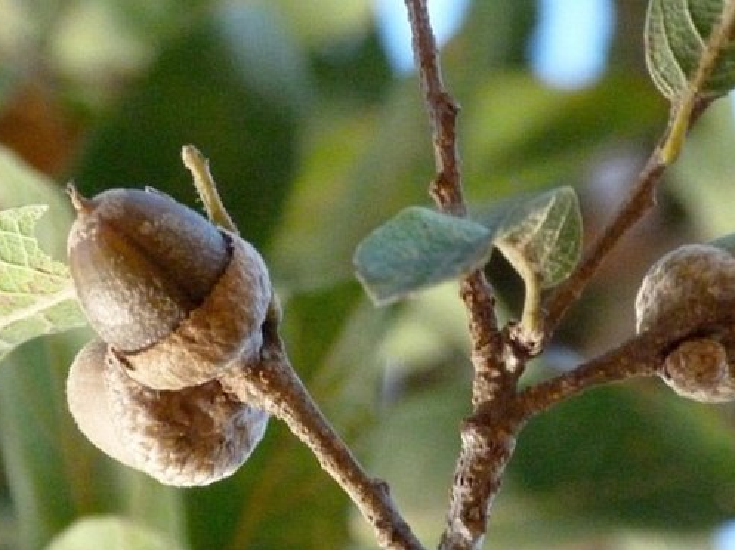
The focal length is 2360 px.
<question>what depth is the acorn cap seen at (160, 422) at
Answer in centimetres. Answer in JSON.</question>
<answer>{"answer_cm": 15.5}</answer>
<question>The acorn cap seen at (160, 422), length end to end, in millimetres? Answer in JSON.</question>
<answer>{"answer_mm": 13}</answer>
